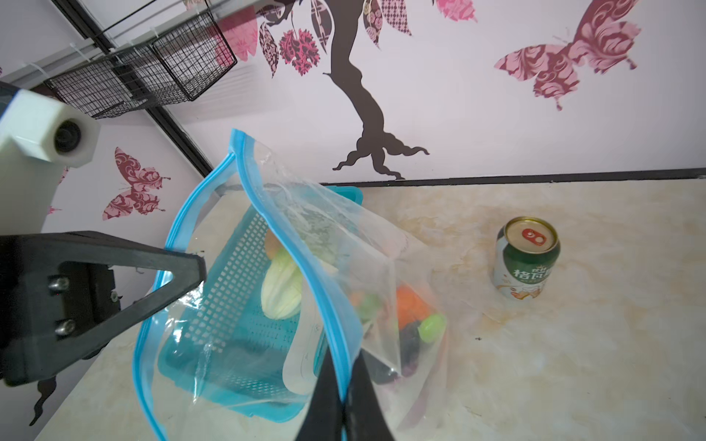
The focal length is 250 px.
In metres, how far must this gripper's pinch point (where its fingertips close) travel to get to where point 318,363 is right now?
0.192

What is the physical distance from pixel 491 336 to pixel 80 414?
744mm

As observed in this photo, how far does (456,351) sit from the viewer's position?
1.138 ft

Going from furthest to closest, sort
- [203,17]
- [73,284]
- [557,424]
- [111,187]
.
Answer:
[111,187] → [203,17] → [557,424] → [73,284]

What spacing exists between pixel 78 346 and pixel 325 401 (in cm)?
14.5

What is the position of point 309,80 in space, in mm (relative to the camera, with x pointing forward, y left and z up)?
(537, 71, 261)

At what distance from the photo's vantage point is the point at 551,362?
309 millimetres

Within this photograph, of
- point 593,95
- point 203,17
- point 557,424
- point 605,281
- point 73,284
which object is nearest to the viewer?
point 73,284

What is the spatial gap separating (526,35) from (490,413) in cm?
50.3

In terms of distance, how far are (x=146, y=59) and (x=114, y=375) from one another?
650mm

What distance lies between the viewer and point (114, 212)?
63.0 centimetres

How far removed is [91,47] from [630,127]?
1.092 m

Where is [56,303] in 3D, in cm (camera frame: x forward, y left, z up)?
(12.5, 14.4, -4.5)

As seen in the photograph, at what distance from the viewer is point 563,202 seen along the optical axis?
1.432 ft

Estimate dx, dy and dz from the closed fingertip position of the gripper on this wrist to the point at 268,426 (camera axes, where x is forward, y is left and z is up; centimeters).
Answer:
(26.7, 10.6, -24.7)

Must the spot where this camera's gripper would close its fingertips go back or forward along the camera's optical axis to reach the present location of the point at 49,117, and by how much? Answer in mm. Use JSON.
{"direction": "forward", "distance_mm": 40}

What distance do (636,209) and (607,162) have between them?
0.112m

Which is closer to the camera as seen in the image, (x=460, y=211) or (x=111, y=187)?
(x=460, y=211)

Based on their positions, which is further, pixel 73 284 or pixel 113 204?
pixel 113 204

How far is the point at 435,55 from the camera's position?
43.9 centimetres

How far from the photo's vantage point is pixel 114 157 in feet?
2.067

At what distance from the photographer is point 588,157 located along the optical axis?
18.34 inches

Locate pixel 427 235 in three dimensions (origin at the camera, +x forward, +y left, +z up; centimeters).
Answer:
(48.2, -16.4, -4.8)

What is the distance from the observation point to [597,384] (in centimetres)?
28.5

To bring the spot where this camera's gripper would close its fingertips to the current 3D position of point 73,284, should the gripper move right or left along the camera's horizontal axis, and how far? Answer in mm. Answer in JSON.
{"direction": "left", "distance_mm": 143}

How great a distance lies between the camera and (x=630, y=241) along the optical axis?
365 millimetres

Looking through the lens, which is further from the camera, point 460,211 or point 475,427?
point 460,211
